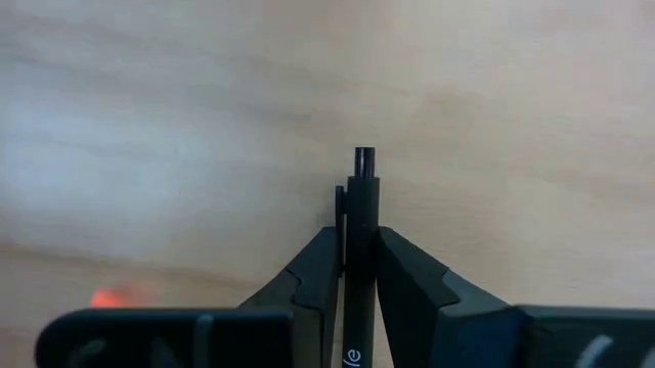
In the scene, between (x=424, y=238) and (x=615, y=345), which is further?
(x=424, y=238)

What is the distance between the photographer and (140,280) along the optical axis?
113mm

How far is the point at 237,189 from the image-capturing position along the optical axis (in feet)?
0.370

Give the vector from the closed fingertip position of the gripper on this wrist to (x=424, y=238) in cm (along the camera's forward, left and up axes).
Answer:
(0.6, -2.3, 0.1)

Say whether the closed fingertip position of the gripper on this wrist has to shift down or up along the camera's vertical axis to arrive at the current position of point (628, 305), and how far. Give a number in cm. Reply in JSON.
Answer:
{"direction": "down", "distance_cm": 2.4}

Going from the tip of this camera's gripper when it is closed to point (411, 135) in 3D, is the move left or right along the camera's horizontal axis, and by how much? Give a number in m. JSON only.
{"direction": "right", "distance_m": 0.018}

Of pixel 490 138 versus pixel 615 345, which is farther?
pixel 490 138

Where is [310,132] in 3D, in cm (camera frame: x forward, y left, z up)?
(11.3, 0.7, 1.9)

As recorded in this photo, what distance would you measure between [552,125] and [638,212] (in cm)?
4.5

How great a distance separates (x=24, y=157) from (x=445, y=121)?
5.65 inches

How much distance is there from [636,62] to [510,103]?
4.7cm

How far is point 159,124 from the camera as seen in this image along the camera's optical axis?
0.365 ft

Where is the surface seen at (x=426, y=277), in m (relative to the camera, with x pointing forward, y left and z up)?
(0.071, -0.021, -0.019)

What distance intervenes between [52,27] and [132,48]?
27 millimetres

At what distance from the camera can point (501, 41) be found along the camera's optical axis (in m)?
0.114

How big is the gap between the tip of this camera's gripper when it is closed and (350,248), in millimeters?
9

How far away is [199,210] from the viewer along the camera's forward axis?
11.3 cm

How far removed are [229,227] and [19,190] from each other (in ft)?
0.234

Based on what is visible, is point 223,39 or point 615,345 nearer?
point 615,345

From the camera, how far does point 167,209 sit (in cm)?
11.2

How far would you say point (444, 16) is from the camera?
0.371 ft

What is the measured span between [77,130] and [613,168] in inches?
7.36

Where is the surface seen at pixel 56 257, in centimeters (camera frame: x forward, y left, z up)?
(11.2, 9.3, -2.4)

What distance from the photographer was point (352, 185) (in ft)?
0.333

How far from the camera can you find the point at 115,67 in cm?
11.0
